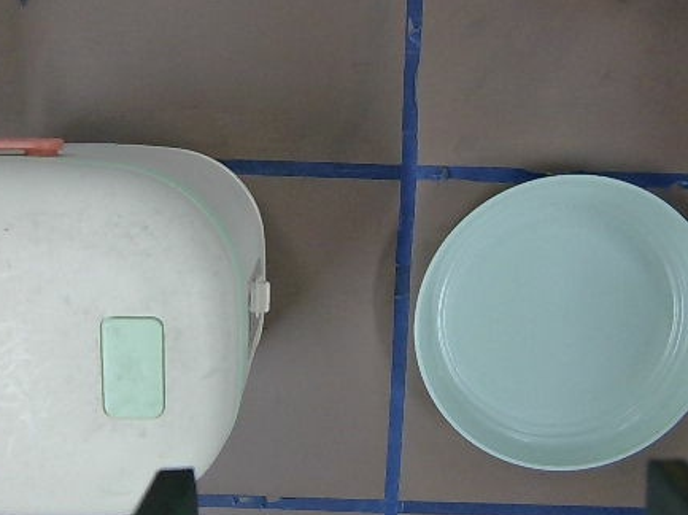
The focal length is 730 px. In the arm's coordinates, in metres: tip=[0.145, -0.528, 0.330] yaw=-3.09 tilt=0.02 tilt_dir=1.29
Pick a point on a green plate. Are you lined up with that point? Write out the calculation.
Green plate: at (569, 307)
Where the gripper would land: (385, 243)
Gap right in the picture ≈ 0.123 m
Gap up in the picture ≈ -0.044 m
Picture right, in the arm's axes = (cos(yaw), sin(yaw)) = (cos(-3.09), sin(-3.09)) = (-0.999, -0.052)
Picture up, in the arm's axes = (-sin(yaw), cos(yaw)) = (0.052, -0.999)
Move = gap right × picture right + gap up × picture up = 0.123 × (-0.999, -0.052) + (-0.044) × (0.052, -0.999) = (-0.125, 0.038) m
New position = tip + move = (0.145, -0.528) + (-0.125, 0.038) = (0.020, -0.490) m
Length of the move = √((-0.125)² + 0.038²) = 0.131 m
Lined up (within 0.02 m)? 0.131 ≥ 0.02, so no
